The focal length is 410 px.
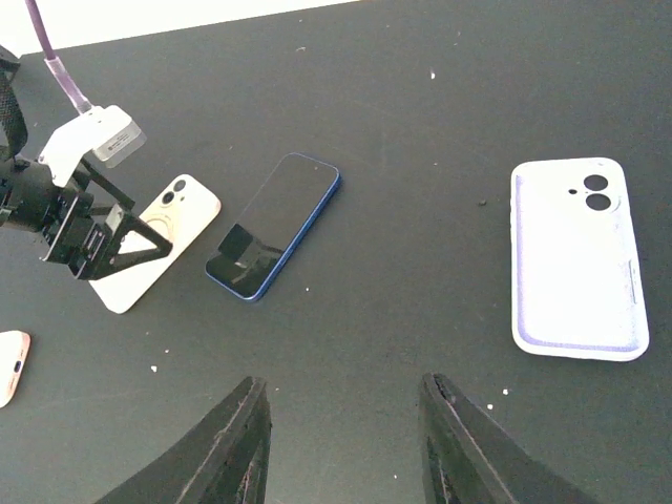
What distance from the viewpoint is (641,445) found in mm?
232

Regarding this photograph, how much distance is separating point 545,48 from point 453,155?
144 mm

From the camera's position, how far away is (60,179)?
0.327m

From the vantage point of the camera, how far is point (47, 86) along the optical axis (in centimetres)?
67.9

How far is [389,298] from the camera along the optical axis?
12.60 inches

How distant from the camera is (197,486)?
54 millimetres

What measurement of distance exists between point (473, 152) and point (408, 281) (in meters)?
0.131

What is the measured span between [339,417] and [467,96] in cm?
30.7

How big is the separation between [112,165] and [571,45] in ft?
1.385

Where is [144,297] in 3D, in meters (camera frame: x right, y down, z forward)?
(-0.183, 0.043, 0.400)

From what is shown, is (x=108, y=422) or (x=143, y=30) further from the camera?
(x=143, y=30)

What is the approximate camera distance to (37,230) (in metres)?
0.334

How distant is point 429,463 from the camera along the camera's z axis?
0.286ft

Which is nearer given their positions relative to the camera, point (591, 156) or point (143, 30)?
point (591, 156)

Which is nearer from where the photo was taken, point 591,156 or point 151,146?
point 591,156

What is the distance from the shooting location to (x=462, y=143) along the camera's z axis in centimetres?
36.3

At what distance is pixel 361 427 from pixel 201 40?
0.562 metres

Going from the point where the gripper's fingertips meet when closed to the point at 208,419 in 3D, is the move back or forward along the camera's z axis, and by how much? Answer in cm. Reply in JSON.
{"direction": "back", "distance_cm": 2.6}

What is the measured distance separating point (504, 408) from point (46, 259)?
0.353m

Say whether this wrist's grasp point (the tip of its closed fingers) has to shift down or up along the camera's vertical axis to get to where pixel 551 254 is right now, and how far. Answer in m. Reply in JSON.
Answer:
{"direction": "up", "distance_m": 0.032}

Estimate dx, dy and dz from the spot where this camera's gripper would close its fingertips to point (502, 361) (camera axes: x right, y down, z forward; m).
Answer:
(0.112, 0.039, 0.179)

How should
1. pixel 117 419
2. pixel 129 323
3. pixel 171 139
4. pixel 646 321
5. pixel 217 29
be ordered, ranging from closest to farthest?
pixel 646 321 → pixel 117 419 → pixel 129 323 → pixel 171 139 → pixel 217 29

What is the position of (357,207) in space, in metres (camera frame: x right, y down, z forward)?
(0.023, -0.041, 0.369)

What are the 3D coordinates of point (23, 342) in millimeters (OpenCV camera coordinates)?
(-315, 92, 415)

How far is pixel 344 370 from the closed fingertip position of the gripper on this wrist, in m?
0.217

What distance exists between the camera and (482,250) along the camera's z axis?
314 mm

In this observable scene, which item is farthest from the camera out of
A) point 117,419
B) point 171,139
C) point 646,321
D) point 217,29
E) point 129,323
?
point 217,29
